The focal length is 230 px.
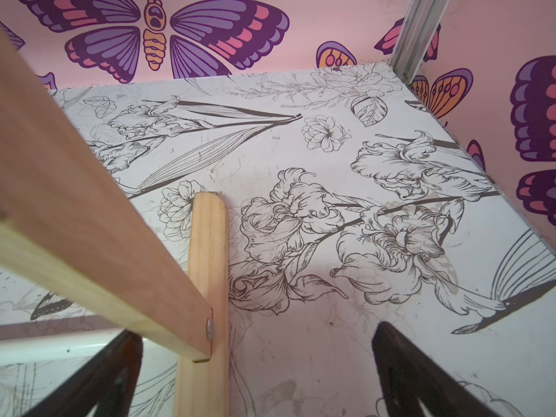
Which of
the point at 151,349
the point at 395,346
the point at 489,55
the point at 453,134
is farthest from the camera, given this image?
the point at 453,134

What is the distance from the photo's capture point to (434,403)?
70 mm

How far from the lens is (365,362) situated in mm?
151

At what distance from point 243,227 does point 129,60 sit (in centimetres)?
34.0

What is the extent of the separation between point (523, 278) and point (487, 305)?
40mm

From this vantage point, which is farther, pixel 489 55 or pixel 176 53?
pixel 176 53

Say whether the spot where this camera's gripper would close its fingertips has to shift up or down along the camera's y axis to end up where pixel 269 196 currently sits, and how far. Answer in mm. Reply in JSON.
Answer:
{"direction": "up", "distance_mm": 60}

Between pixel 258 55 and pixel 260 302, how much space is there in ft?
1.157

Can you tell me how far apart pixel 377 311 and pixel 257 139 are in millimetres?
195

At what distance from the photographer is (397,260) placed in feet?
0.626

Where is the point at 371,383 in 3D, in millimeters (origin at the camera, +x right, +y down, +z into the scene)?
(54, 96, 146)

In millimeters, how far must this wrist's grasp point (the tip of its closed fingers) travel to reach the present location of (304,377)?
72

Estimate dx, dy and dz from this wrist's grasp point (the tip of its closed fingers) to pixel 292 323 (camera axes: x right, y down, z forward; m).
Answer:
(0.017, 0.023, 0.065)

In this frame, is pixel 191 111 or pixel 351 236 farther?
pixel 191 111

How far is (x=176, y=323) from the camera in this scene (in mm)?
99

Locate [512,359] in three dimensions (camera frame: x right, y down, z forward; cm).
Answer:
(14.1, 8.5, 15.8)

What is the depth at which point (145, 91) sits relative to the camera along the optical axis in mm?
321

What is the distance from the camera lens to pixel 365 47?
0.382 m

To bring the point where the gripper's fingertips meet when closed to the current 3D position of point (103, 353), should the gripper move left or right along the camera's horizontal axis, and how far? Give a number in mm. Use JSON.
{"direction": "left", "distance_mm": 50}

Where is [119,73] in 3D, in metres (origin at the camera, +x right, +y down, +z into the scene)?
(-0.258, -0.203, 0.354)

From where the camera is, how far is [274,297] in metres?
0.169

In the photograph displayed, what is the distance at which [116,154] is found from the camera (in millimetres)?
244

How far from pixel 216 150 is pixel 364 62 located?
30.2 cm

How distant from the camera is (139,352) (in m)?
0.091

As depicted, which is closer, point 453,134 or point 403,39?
point 453,134

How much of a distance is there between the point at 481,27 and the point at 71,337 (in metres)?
0.486

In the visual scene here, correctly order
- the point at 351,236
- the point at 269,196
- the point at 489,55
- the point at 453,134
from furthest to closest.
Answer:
the point at 453,134
the point at 489,55
the point at 269,196
the point at 351,236
